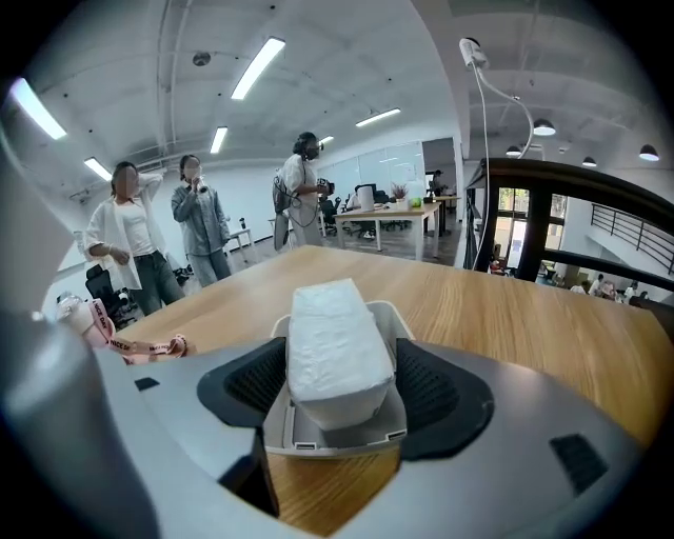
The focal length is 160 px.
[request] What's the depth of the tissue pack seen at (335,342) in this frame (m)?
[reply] Around 0.079 meters.
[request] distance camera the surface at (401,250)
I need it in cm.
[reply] Approximately 255.6 centimeters.
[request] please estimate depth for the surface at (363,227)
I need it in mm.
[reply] The surface at (363,227) sits about 3605 millimeters away.
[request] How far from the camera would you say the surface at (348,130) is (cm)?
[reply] Close to 428.5 centimeters.
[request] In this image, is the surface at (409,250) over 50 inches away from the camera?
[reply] Yes
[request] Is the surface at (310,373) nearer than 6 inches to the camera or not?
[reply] Yes
